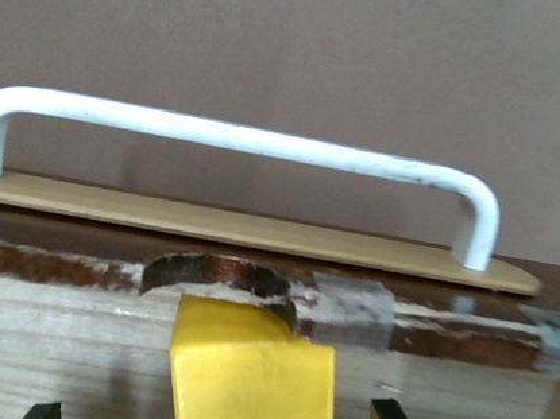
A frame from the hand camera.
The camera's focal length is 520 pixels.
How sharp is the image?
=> Slightly soft and grainy
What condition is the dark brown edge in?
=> Chipped and worn
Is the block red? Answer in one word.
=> Yellow
does the yellow block seen at (253, 385) exceed 29 centimeters in distance from the camera
Return a boolean.
=> False
